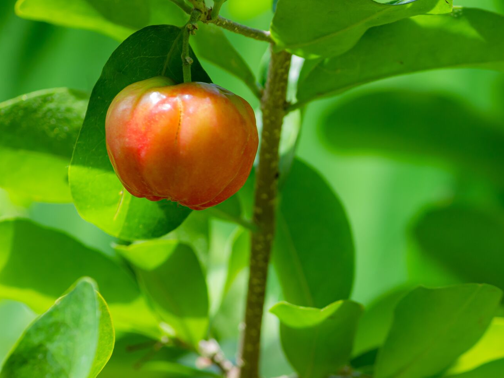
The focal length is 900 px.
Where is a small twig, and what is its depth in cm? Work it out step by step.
Position in the image: (242, 29)
Edges: (208, 20), (273, 40)
Size in the image = √((273 − 208)² + (40 − 20)²) = 68 px
Real size ≈ 1.0 cm
Depth = focal length × real size / size in the image = 900 × 1.0 / 68 = 13.2 cm
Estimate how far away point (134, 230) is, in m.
0.146
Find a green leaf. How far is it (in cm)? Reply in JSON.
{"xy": [441, 50], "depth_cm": 15.4}
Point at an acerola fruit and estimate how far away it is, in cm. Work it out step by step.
Position in the image: (181, 141)
Edges: (105, 126), (255, 156)
Size in the image = √((255 − 105)² + (156 − 126)²) = 153 px
Real size ≈ 2.1 cm
Depth = focal length × real size / size in the image = 900 × 2.1 / 153 = 12.4 cm
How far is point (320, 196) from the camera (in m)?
0.185
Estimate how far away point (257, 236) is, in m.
0.165
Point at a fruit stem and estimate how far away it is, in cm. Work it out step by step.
Position in the image: (185, 43)
Edges: (183, 81), (194, 9)
Size in the image = √((194 − 183)² + (81 − 9)²) = 73 px
Real size ≈ 1.1 cm
Depth = focal length × real size / size in the image = 900 × 1.1 / 73 = 13.6 cm
